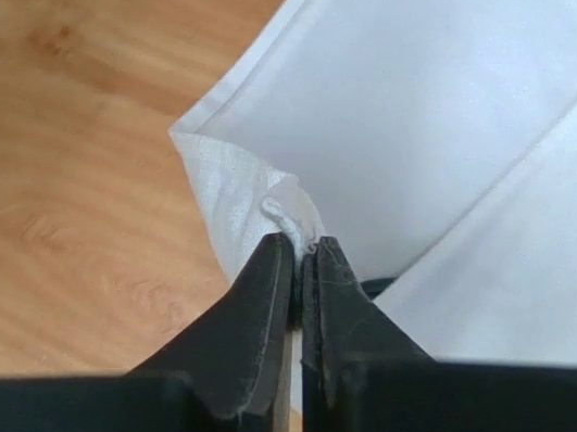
Say the depth of pixel (55, 180). Report lengths in cm. Format: JSON
=> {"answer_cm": 37.3}
Does the camera see pixel (93, 12) at a greater distance than pixel (524, 259)? Format: JSON
=> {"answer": true}
Estimate the camera's range to pixel (59, 227). Report lengths in cm. Format: JSON
=> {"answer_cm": 37.0}
